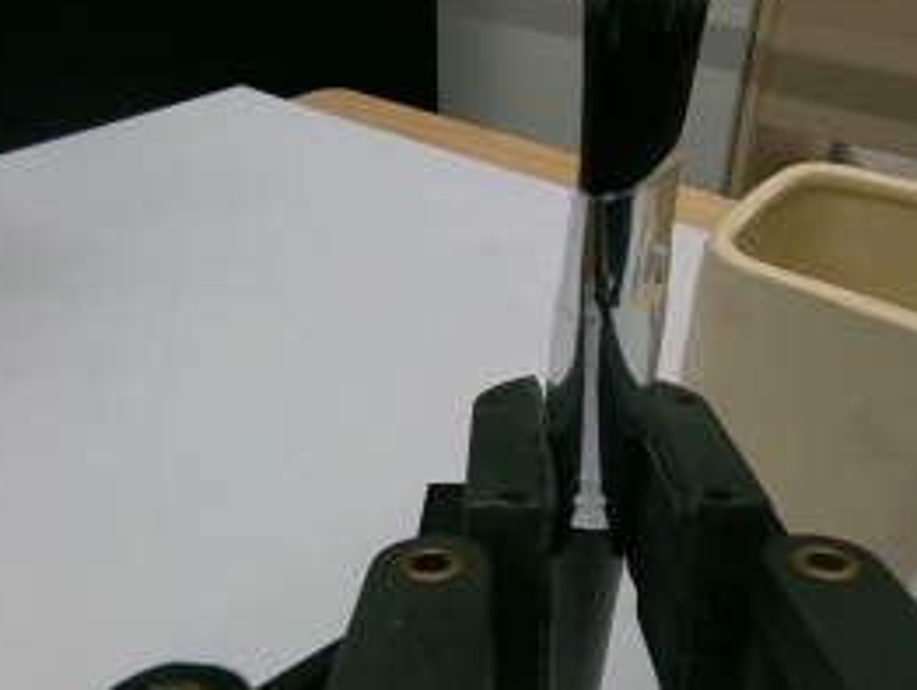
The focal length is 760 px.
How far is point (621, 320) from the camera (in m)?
0.077
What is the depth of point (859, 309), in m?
0.172
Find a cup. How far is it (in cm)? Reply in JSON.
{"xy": [883, 281], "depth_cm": 23.8}
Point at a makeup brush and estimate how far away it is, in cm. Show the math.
Position in the image: (600, 330)
Endpoints: (550, 356), (654, 371)
Size in pixels = √((654 - 550)² + (371 - 356)²) = 105 px
Real size ≈ 1.1 cm
Distance from the camera = focal length × real size / size in pixels = 760 × 1.1 / 105 = 8.0 cm
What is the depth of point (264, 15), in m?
1.387
